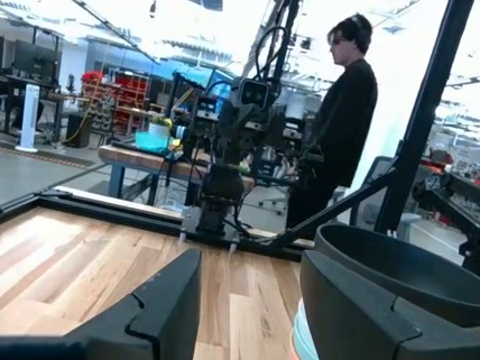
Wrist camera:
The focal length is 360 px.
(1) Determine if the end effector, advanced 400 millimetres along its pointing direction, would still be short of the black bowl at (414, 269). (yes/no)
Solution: No.
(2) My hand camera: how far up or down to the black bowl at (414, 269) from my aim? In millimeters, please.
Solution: Down by 128 millimetres.
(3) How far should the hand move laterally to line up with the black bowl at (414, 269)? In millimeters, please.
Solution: Right by 178 millimetres.
